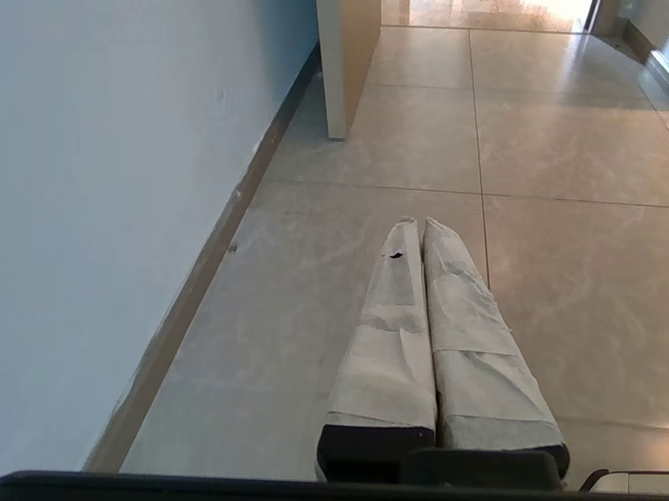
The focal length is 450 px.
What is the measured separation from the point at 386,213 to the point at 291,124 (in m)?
0.534

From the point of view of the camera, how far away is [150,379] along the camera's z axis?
807 mm

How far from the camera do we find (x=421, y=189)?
1.197 meters

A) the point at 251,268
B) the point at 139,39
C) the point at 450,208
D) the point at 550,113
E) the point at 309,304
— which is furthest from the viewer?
the point at 550,113

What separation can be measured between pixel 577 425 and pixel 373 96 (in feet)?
4.057

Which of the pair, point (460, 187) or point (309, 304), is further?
point (460, 187)

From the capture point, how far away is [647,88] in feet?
5.081

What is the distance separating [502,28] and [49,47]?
1.973 m

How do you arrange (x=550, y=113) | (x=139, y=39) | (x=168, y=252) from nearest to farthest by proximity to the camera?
(x=139, y=39)
(x=168, y=252)
(x=550, y=113)

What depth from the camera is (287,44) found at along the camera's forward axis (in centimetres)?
145.1

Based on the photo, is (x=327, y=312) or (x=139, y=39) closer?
(x=139, y=39)

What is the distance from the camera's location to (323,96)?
5.236 feet

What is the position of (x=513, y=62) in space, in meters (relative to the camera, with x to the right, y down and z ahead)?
(0.713, -0.751, 1.752)

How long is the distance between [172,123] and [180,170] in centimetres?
8.6

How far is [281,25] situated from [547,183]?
35.44 inches

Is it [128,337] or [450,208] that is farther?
[450,208]

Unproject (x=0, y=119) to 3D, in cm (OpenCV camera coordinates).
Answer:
(-35.3, -14.0, 51.7)

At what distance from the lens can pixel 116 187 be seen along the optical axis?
0.707 m

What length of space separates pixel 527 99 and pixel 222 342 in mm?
1291

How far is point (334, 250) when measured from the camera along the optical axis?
105.3cm

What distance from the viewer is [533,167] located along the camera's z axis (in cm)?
124.1

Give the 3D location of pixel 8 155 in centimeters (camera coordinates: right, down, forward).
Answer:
(-35.5, -10.4, 53.0)

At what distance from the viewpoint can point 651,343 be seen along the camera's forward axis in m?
0.814
